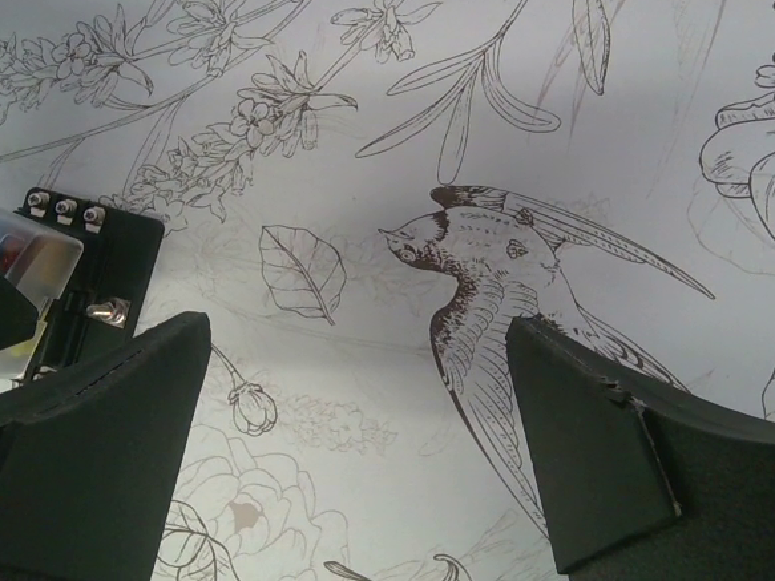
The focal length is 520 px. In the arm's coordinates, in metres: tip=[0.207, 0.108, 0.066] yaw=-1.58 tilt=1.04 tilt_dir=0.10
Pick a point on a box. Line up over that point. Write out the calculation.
Box: pixel (96, 255)
Where the gripper would land: (380, 332)
Offset right in the picture ~ -0.125 m
Offset up in the picture ~ 0.034 m
Picture right, in the arm's axes = (cos(yaw), sin(yaw)) = (cos(-1.58), sin(-1.58)) = (-0.009, -1.000)
Picture up, in the arm's axes = (-sin(yaw), cos(yaw)) = (1.000, -0.009)
Move = offset right * picture right + offset up * picture up = -0.125 * (-0.009, -1.000) + 0.034 * (1.000, -0.009) = (0.035, 0.125) m
New position = tip + move = (0.207, 0.108) + (0.035, 0.125) = (0.242, 0.233) m
Distance to move = sqrt(0.035**2 + 0.125**2) = 0.130 m
Lined up to begin with (within 0.02 m)? 0.130 >= 0.02, so no
